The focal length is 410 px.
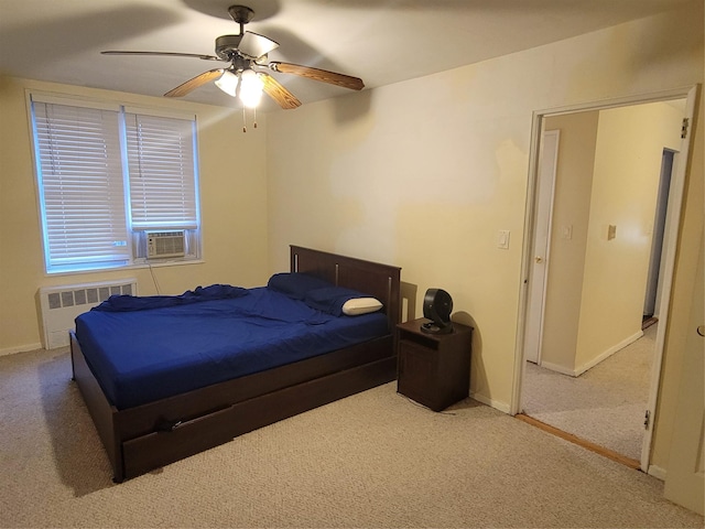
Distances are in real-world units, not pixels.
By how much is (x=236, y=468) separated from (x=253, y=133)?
3.86 m

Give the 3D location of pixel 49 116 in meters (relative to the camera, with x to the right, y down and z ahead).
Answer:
(-2.77, -1.35, 3.79)

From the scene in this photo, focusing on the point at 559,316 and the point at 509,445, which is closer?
the point at 509,445

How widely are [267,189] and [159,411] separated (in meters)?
3.42

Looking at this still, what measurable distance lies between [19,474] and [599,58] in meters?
3.94

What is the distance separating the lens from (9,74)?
3.49m

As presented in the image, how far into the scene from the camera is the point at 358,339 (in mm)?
3236

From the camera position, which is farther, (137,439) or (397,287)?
(397,287)

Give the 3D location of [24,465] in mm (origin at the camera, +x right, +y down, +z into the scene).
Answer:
(-1819, 1116, 2299)

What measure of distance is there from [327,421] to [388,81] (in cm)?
267

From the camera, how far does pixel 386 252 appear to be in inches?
148

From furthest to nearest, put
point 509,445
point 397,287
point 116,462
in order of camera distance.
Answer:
point 397,287 → point 509,445 → point 116,462

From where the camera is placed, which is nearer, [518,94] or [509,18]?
[509,18]

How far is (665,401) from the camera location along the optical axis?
2.23 m

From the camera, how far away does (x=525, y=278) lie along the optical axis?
9.23 feet

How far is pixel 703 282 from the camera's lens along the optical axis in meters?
1.92

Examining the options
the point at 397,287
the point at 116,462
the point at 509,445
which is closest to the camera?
the point at 116,462

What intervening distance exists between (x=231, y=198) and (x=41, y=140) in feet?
6.10

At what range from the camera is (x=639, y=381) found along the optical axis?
3.49m

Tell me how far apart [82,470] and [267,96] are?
3.43 meters

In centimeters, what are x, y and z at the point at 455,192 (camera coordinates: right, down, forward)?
(78, -54, 312)

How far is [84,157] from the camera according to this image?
3.99 meters

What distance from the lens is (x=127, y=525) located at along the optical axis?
6.26ft
